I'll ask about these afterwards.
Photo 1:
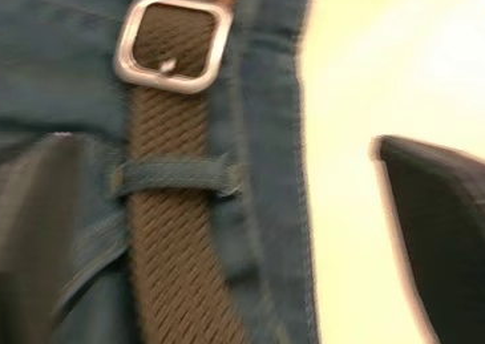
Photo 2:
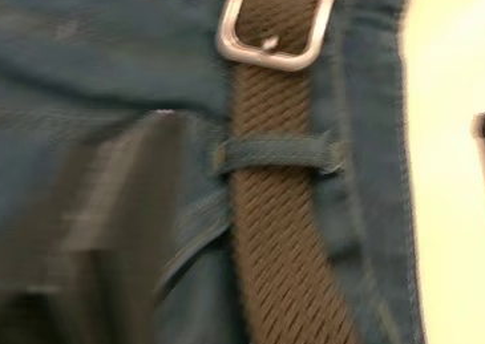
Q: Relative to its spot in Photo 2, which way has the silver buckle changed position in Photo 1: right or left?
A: Left
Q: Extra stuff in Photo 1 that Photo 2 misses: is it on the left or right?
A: Right
